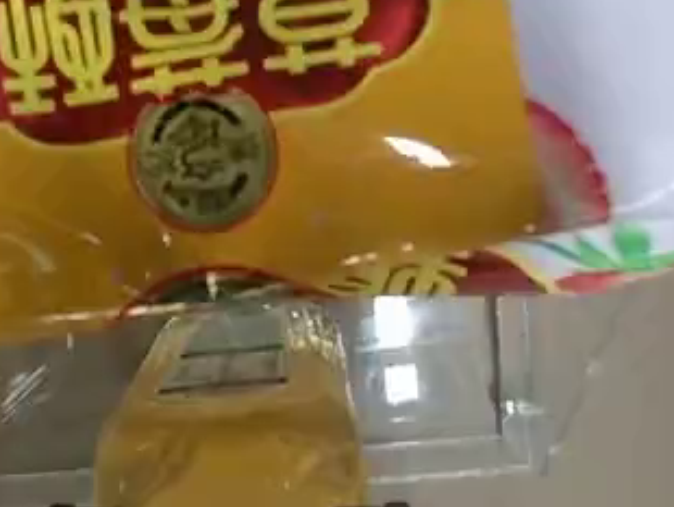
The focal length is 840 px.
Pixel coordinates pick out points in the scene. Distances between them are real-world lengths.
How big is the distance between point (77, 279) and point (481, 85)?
5.5cm

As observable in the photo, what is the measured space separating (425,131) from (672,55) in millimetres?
33

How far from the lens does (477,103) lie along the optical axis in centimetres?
10.5

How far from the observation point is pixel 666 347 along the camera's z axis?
293mm

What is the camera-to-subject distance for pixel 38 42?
102 mm

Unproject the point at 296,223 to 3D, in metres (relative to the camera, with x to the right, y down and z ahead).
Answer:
(-0.005, -0.004, 0.104)

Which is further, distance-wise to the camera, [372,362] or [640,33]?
[372,362]

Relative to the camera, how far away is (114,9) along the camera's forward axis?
0.337 ft

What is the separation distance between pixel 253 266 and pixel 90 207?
0.84 inches

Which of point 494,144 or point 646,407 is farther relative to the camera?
point 646,407

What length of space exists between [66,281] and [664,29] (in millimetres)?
81

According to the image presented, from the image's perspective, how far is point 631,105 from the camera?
106 millimetres

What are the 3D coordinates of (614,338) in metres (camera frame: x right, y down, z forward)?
(0.094, 0.029, 0.291)

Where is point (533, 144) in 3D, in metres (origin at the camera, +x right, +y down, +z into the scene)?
(0.024, -0.013, 0.106)

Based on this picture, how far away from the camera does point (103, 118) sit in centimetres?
10.2

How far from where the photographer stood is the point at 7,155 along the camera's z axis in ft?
0.33

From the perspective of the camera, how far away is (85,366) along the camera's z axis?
0.28 metres

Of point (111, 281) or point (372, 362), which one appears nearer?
point (111, 281)

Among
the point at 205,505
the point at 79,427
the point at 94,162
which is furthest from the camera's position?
the point at 79,427

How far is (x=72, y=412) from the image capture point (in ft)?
0.93

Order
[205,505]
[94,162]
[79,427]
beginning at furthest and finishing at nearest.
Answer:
[79,427]
[205,505]
[94,162]

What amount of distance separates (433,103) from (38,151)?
1.92 inches

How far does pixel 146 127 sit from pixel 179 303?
0.87 inches
